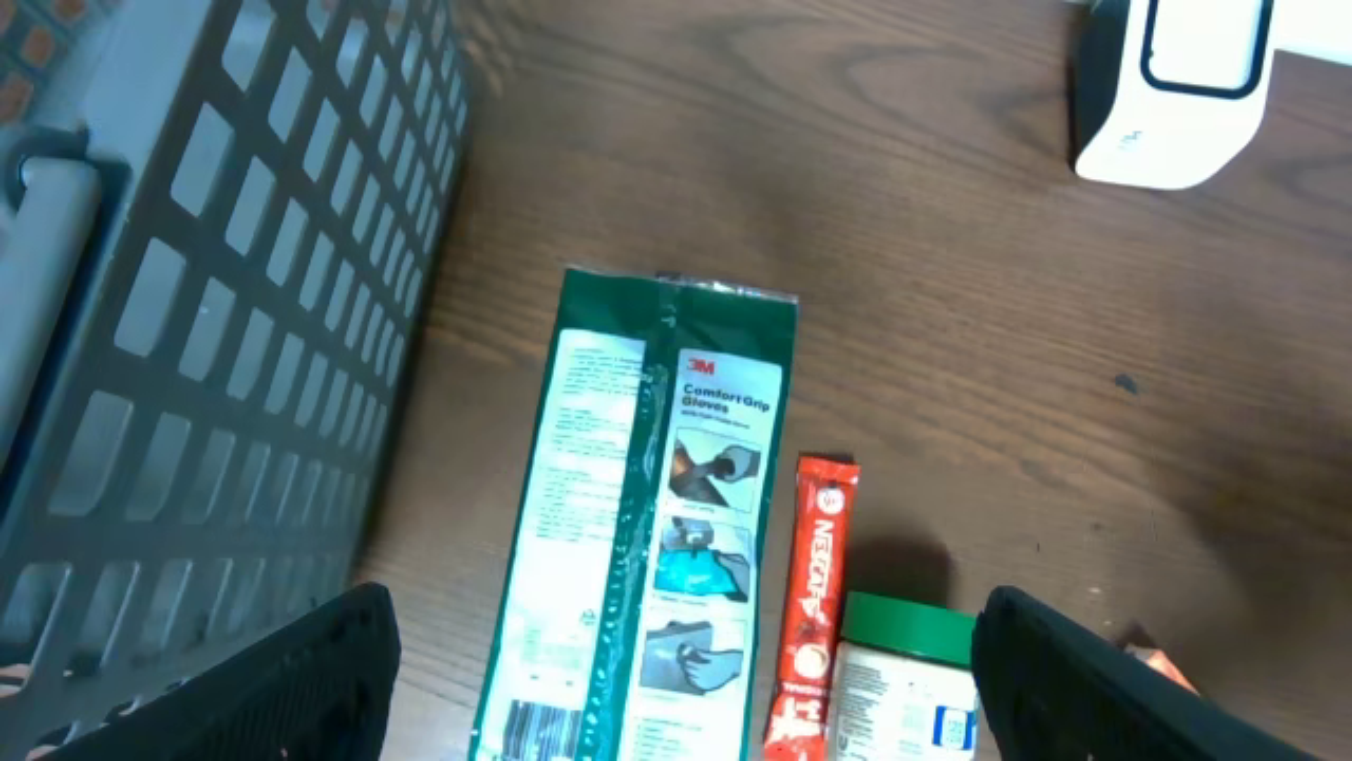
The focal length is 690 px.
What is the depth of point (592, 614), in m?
0.35
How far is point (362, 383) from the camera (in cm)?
29.5
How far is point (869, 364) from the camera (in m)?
0.41
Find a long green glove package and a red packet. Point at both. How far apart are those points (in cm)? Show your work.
Long green glove package: at (617, 683), depth ≈ 34.0 cm
Red packet: at (829, 478), depth ≈ 38.2 cm
Gap across the image ≈ 14.9 cm
Depth gap = 38.2 − 34.0 = 4.2 cm
Straight-line distance = √(gap across the image² + depth gap²) = √(14.9² + 4.2²) = 15.5 cm
